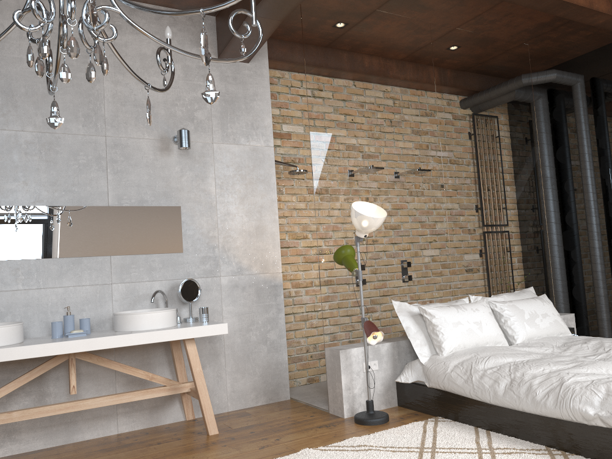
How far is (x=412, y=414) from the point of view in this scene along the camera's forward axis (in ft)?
13.0

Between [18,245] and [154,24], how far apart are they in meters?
2.06

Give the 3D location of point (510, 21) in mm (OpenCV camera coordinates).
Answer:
(1968, -2010, 5233)

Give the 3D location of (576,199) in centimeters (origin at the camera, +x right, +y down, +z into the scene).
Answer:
(316, -35, 635)

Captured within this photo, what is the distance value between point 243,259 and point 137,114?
1.45 metres

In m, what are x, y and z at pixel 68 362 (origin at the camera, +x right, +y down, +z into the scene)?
(-1.70, 0.95, 3.86)

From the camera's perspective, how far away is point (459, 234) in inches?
198

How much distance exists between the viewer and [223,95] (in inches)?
184

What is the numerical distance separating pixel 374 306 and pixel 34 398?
2.61 meters

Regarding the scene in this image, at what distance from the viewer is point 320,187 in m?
4.33

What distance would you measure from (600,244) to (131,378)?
4972 mm

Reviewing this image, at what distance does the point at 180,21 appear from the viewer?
455 centimetres

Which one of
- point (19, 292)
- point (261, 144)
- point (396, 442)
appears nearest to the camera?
point (396, 442)

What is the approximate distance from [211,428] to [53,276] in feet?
5.13

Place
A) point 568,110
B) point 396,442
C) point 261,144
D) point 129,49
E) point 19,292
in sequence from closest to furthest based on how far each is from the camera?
point 396,442 < point 19,292 < point 129,49 < point 261,144 < point 568,110

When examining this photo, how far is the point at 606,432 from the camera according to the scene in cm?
279

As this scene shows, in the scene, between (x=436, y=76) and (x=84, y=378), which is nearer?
(x=84, y=378)

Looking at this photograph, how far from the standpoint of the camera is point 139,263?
4178 mm

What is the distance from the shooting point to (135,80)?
431 centimetres

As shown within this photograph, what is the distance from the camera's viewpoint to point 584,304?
20.6ft

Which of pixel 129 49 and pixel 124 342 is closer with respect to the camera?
pixel 124 342

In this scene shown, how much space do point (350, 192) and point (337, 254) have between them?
61cm

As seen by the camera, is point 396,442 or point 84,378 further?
point 84,378
